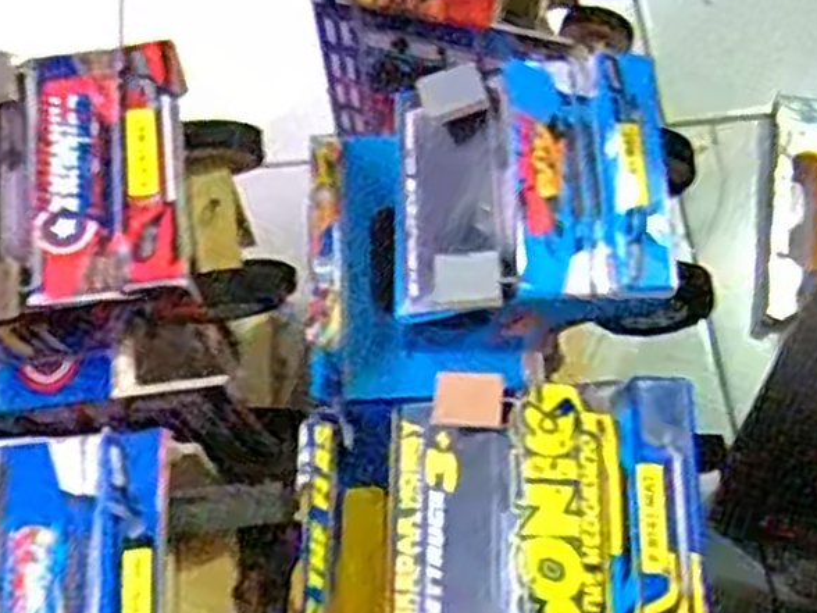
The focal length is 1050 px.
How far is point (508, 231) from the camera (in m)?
0.38
